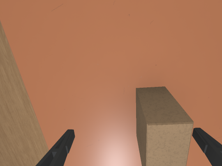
Given the surface at column 193, row 9 and the box seen at column 162, row 134, return the one closer to the camera. Use a full sentence.

Between the surface at column 193, row 9 and the box seen at column 162, row 134, the one that comes first in depth is the box seen at column 162, row 134.

Is the surface at column 136, row 4 or the surface at column 3, row 69 the nearer one? Use a full sentence.

When the surface at column 136, row 4 and the surface at column 3, row 69 are compared by distance to the camera, the closer is the surface at column 136, row 4.

How far away does the surface at column 219, row 156 sit from the point where this was shot? [m] A rough figure will do. Use a full sentence.

The camera depth at the surface at column 219, row 156 is 0.09m.

What distance separates the surface at column 219, row 156 from the box seen at column 162, row 134? [m] A rough figure will do. Use a full sentence.

The vector from the surface at column 219, row 156 to the box seen at column 162, row 134 has a length of 0.04m.

